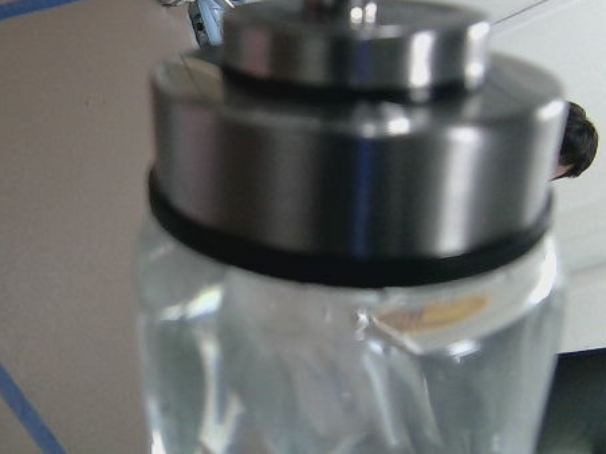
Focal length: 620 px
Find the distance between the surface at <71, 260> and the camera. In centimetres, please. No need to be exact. 36 centimetres
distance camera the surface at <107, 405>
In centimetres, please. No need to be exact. 35 centimetres
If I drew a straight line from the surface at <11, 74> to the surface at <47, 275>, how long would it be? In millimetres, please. 127 millimetres
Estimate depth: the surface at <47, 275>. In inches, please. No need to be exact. 13 inches
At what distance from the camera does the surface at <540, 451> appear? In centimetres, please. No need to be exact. 93 centimetres
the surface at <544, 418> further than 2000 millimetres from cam nope
